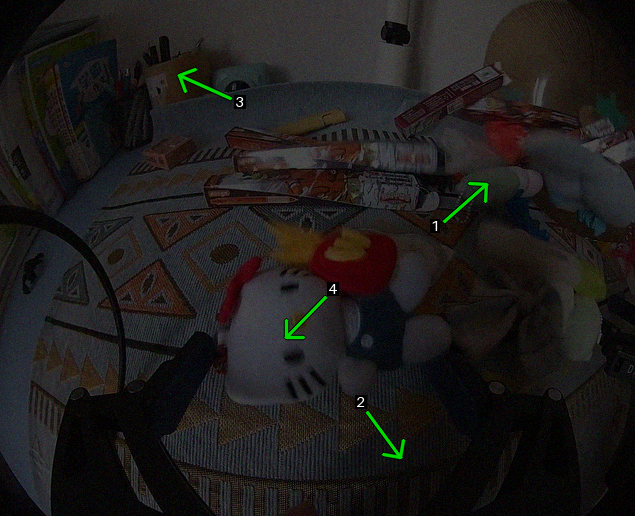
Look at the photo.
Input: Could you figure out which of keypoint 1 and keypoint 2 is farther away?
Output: Keypoint 1 is further away.
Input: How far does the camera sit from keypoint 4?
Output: Roughly 0.080 m from the viewpoint.
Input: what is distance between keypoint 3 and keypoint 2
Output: My estimate is 0.389 m.
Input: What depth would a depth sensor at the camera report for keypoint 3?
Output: Close to 0.195 m.
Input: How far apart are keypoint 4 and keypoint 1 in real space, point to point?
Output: I get 0.160 m.
